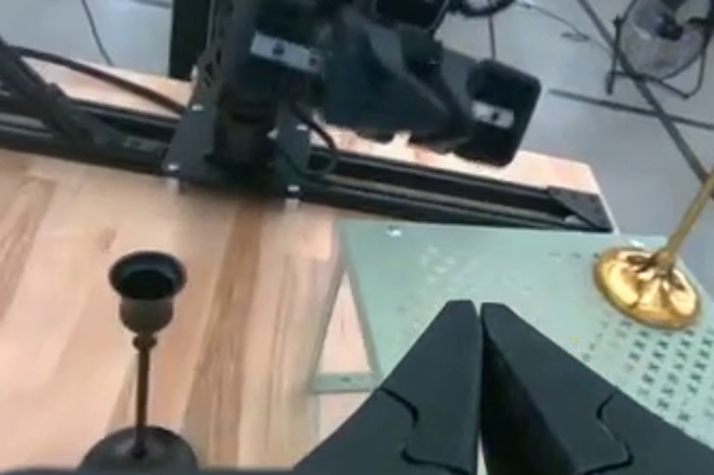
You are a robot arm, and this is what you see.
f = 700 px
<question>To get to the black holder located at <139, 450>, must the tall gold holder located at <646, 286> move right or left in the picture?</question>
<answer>left</answer>
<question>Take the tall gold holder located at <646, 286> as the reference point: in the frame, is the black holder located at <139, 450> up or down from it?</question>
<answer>down</answer>
